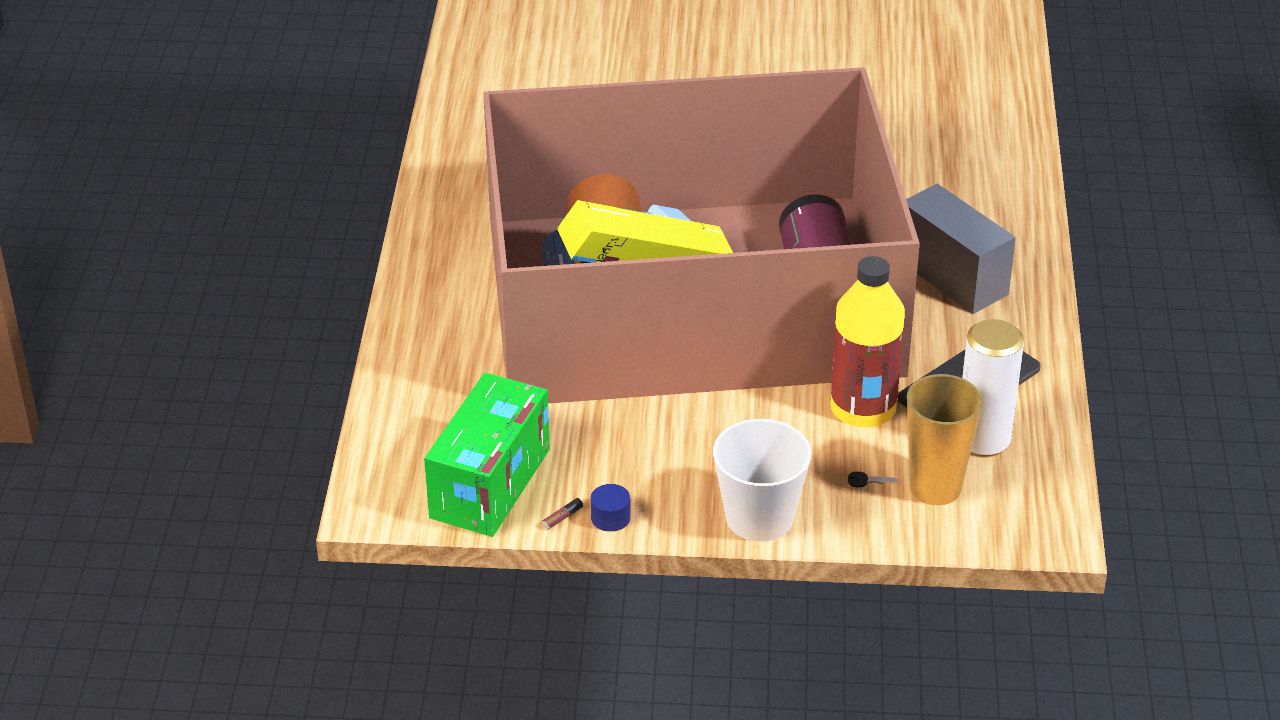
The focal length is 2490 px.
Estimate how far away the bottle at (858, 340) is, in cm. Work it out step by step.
Physical span: about 6.4 cm
Edge pixels: (834, 339), (901, 343)
Span in the image = sqrt((901 - 834)^2 + (343 - 339)^2) = 67 px
Distance = focal length * physical span / span in the image = 2490 * 6.4 / 67 = 237.9 cm
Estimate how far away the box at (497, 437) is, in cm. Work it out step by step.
Physical span: about 15.3 cm
Edge pixels: (443, 521), (531, 385)
Span in the image = sqrt((531 - 443)^2 + (521 - 385)^2) = 162 px
Distance = focal length * physical span / span in the image = 2490 * 15.3 / 162 = 235.2 cm
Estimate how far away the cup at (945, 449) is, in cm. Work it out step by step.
Physical span: about 12.4 cm
Edge pixels: (945, 374), (945, 504)
Span in the image = 504 - 374 = 130 px
Distance = focal length * physical span / span in the image = 2490 * 12.4 / 130 = 237.5 cm
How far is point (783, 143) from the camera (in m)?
2.652
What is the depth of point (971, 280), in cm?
254.2
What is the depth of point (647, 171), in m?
2.657
